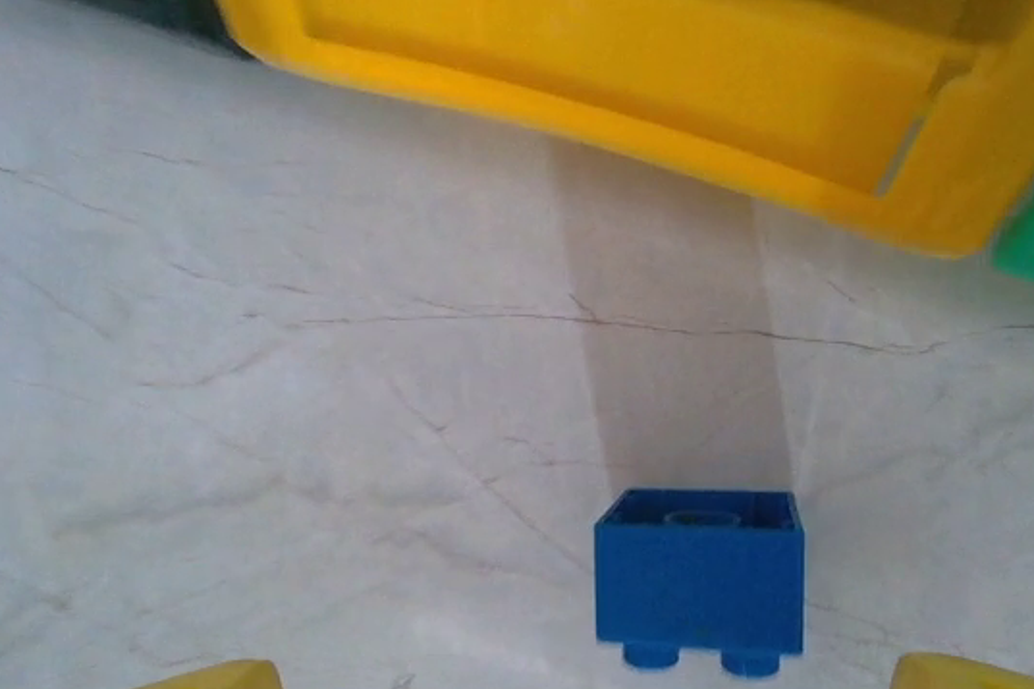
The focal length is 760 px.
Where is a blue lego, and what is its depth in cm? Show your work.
Position in the image: (699, 574)
Opposite edges: (595, 580), (804, 584)
Apparent size = √((804 - 595)² + (584 - 580)²) = 209 px
Real size ≈ 3.1 cm
Distance = focal length × real size / apparent size = 760 × 3.1 / 209 = 11.3 cm
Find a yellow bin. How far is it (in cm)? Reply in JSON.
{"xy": [600, 43], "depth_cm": 9.9}
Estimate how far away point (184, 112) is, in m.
0.163
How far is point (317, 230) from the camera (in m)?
0.158
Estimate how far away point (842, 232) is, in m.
0.134
